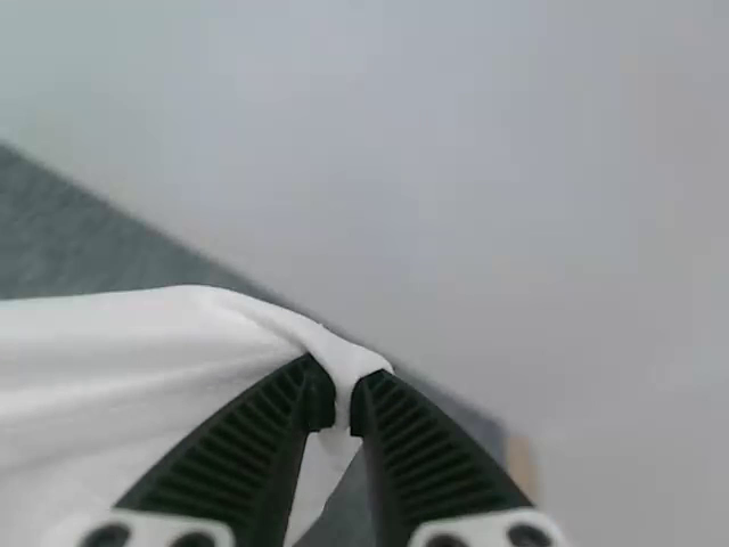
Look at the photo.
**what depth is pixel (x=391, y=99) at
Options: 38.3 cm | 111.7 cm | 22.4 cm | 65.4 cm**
38.3 cm

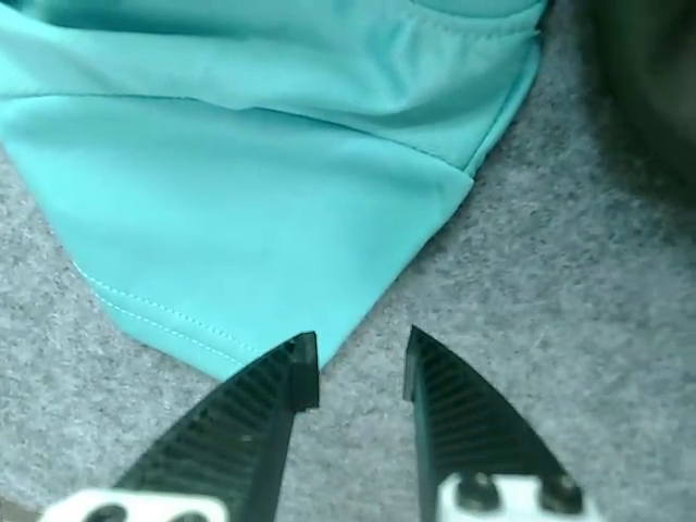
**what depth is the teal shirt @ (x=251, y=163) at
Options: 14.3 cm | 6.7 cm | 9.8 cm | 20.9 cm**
14.3 cm

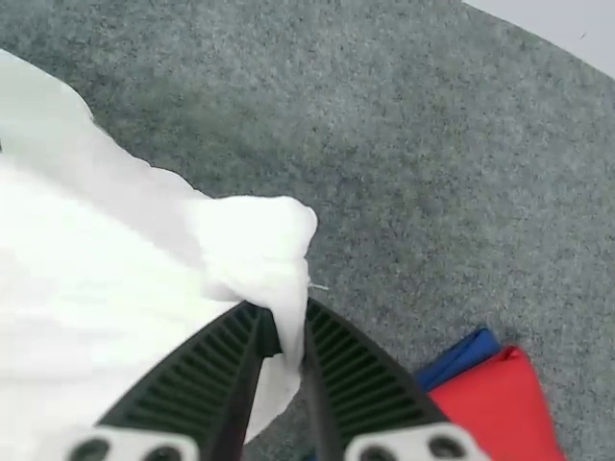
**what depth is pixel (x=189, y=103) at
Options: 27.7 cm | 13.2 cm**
27.7 cm

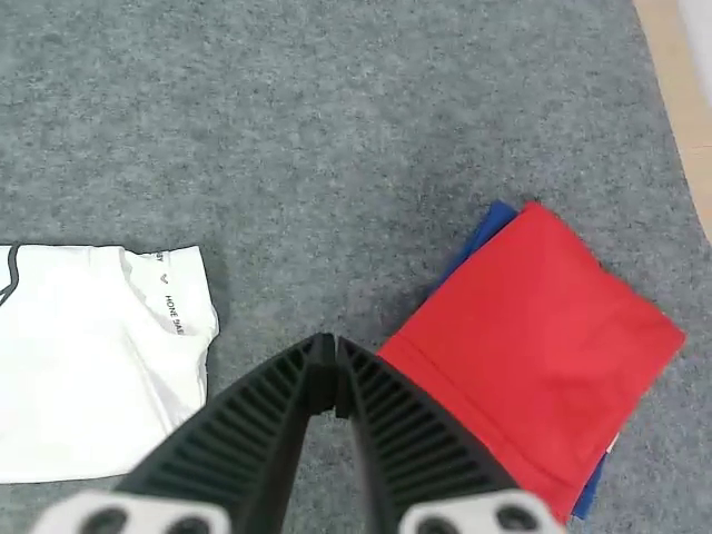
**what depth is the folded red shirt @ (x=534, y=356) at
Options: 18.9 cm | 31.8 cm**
31.8 cm

